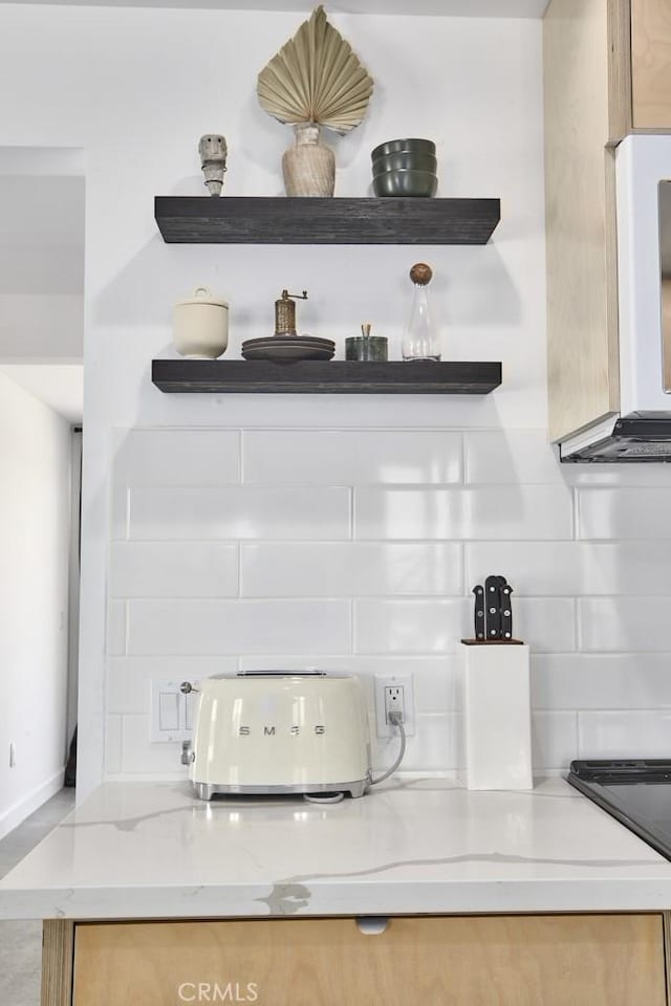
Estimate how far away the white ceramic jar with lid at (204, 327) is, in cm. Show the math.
Edge pixels: (200, 287), (200, 359)
Physical size ≈ 13.0 cm
Size in the image = 359 − 287 = 72 px
Focal length ≈ 980 px
Distance = focal length × physical size ÷ size in the image = 980 × 13.0 ÷ 72 = 176.9 cm
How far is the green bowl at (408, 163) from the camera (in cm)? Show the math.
Edge pixels: (372, 164), (437, 163)
Physical size ≈ 11.8 cm
Size in the image = √((437 − 372)² + (164 − 163)²) = 65 px
Distance = focal length × physical size ÷ size in the image = 980 × 11.8 ÷ 65 = 177.9 cm
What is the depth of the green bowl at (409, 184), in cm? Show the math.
Edge pixels: (372, 184), (437, 184)
Physical size ≈ 11.9 cm
Size in the image = 437 − 372 = 65 px
Distance = focal length × physical size ÷ size in the image = 980 × 11.9 ÷ 65 = 179.4 cm
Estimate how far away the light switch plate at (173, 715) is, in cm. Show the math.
Edge pixels: (173, 681), (173, 742)
Physical size ≈ 11.1 cm
Size in the image = 742 − 681 = 61 px
Distance = focal length × physical size ÷ size in the image = 980 × 11.1 ÷ 61 = 178.3 cm
